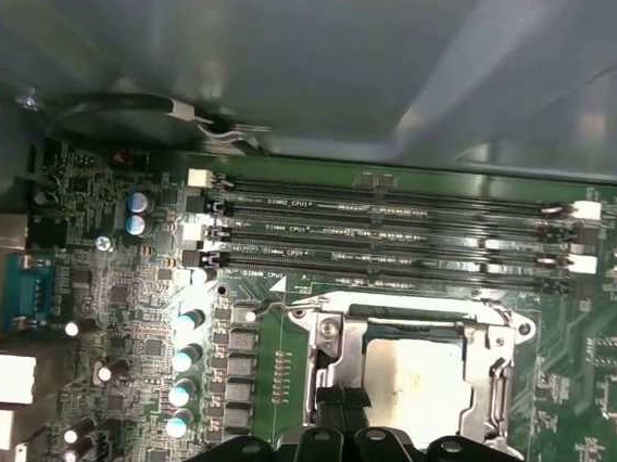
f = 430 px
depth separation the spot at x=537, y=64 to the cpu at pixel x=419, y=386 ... 8.8 centimetres.
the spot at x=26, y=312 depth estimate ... 17.1 centimetres.
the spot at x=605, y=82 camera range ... 8.6 centimetres.
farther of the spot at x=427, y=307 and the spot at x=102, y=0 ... The spot at x=427, y=307.
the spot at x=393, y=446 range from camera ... 10.7 centimetres.
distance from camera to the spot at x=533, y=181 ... 17.7 centimetres.
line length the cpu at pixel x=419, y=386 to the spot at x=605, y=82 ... 12.6 centimetres.
